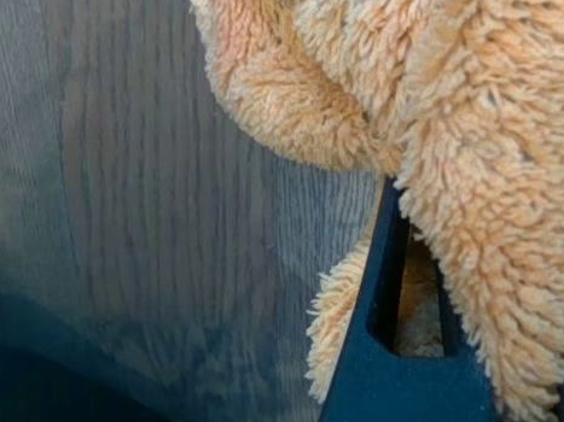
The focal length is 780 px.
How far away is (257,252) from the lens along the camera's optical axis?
0.490 meters

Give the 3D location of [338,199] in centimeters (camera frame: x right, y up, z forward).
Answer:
(3.5, 0.7, 46.1)

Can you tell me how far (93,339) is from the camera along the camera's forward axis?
547mm

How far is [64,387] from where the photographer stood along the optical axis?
0.527 meters

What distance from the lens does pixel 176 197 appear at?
48.0 cm

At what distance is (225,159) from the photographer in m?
0.461

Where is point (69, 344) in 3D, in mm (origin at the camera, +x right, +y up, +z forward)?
(-135, -87, 552)

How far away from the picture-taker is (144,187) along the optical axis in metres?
0.480

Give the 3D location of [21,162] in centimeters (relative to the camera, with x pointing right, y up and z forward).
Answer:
(-14.9, 3.0, 48.7)

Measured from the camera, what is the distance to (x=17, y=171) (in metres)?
0.491

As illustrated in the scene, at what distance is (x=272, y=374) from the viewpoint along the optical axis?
0.536 metres

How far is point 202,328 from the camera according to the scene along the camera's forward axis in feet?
1.729
